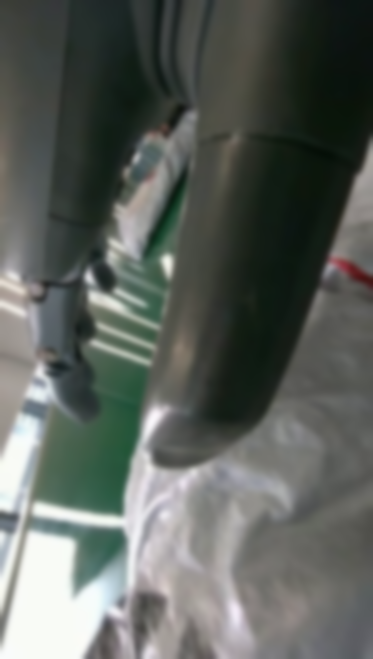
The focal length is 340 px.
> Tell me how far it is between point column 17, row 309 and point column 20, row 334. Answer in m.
0.29
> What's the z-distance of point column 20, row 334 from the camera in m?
3.56
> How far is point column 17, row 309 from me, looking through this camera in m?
3.44
